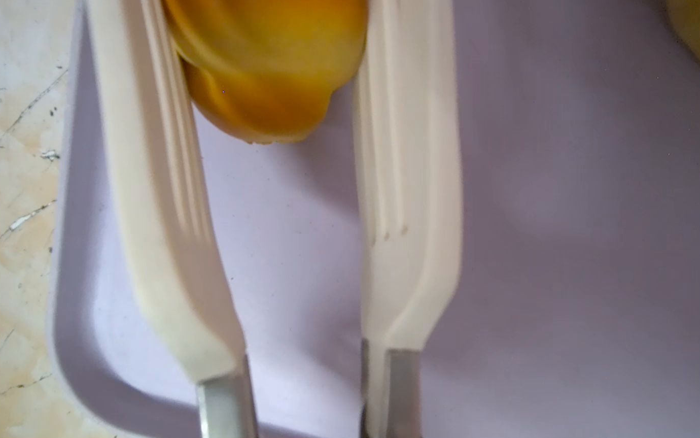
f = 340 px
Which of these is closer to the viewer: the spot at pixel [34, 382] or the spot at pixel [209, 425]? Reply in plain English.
When the spot at pixel [34, 382] and the spot at pixel [209, 425] are compared by distance to the camera, the closer is the spot at pixel [209, 425].
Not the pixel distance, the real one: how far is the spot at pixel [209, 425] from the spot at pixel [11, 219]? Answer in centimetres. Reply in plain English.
A string stretched from the spot at pixel [209, 425] to the spot at pixel [11, 219] would measure 12.2cm.
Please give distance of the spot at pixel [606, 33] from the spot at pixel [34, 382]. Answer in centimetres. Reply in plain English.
As the crow flies, the spot at pixel [606, 33] to the spot at pixel [34, 382] is 23.4cm.
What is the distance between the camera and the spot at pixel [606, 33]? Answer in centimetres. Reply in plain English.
The distance from the camera to the spot at pixel [606, 33] is 11.6cm.
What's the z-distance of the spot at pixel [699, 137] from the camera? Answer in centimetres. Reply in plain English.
The depth of the spot at pixel [699, 137] is 12.0cm.
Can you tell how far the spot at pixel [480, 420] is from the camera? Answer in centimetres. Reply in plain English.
In camera coordinates, the spot at pixel [480, 420] has a depth of 12.8cm.
